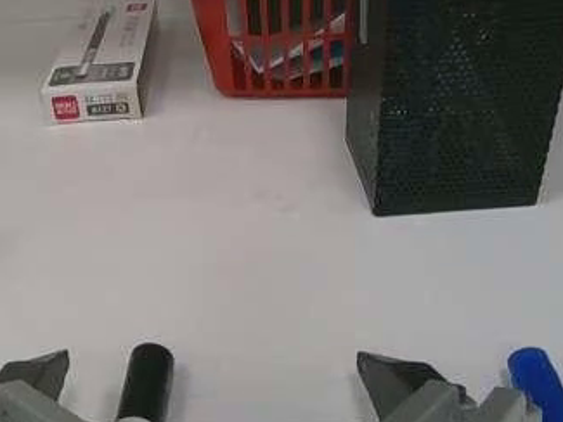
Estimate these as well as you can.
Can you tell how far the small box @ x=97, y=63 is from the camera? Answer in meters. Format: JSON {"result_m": 0.404}
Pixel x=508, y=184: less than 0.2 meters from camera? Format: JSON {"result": false}
